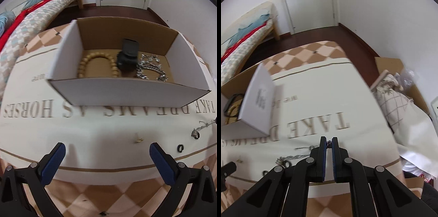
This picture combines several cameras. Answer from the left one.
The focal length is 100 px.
<question>Pixel (84, 70) or pixel (141, 192), which one's closer?
A. pixel (84, 70) B. pixel (141, 192)</question>
<answer>B</answer>
<question>is the cream mat at pixel (89, 127) nearer to camera compared to the open white cardboard box at pixel (128, 95)
A. No B. Yes</question>
<answer>A</answer>
<question>What's the distance from my viewpoint to pixel (130, 88)?
A. 0.045 meters B. 0.365 meters C. 0.091 meters D. 0.182 meters</question>
<answer>C</answer>
